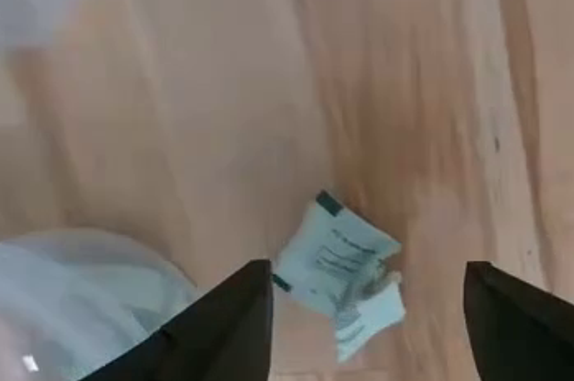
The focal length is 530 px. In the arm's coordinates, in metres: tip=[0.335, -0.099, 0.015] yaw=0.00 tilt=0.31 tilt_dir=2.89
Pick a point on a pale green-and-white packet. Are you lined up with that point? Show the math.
Pale green-and-white packet: pixel (341, 275)
Where the gripper would land: (393, 247)
Gap right in the picture ≈ -0.012 m
Gap up in the picture ≈ -0.009 m
Picture right, in the arm's axes = (cos(yaw), sin(yaw)) = (cos(0.00), sin(0.00)) = (1.000, 0.000)
Picture up, in the arm's axes = (-sin(yaw), cos(yaw)) = (0.000, 1.000)
Move = gap right × picture right + gap up × picture up = -0.012 × (1.000, 0.000) + (-0.009) × (0.000, 1.000) = (-0.012, -0.009) m
Target = tip + move = (0.335, -0.099) + (-0.012, -0.009) = (0.323, -0.108) m
Length of the move = √((-0.012)² + (-0.009)²) = 0.015 m
Lined up (within 0.02 m)? 0.015 < 0.02, so yes
